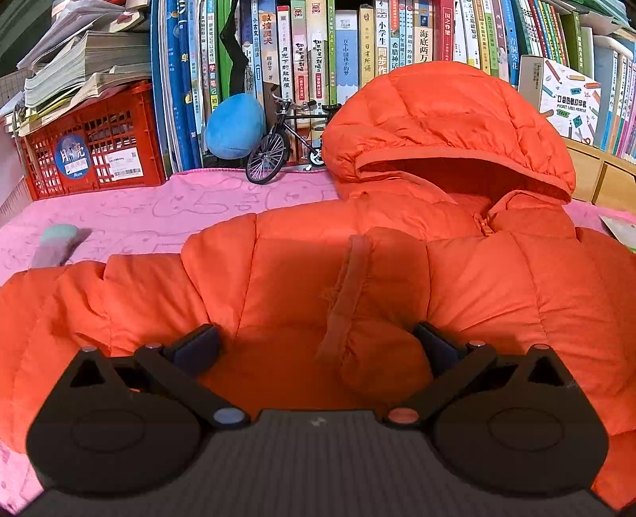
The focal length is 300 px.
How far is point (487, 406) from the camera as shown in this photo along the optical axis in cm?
5.5

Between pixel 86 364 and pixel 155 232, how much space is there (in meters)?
0.202

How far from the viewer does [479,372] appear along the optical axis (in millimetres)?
73

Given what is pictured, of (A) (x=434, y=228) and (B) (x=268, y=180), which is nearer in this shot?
(A) (x=434, y=228)

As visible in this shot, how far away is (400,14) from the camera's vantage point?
241 millimetres

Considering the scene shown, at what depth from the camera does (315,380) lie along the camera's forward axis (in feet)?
0.370

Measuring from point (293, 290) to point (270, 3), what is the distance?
12.65 inches

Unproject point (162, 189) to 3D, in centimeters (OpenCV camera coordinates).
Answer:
(-19.0, -8.4, 32.3)

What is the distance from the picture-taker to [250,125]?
0.934ft

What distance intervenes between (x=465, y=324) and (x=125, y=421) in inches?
5.55

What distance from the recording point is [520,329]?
12.4cm

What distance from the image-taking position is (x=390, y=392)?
104mm

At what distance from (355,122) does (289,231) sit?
125 mm

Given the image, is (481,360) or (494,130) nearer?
(481,360)

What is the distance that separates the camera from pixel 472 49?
0.273m

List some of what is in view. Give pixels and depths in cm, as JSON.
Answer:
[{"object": "pink cloth", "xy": [139, 215], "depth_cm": 27.5}, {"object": "orange hooded puffer jacket", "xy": [398, 259], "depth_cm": 15.2}]

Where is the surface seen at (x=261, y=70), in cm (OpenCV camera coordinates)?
(-6.5, -21.8, 29.3)
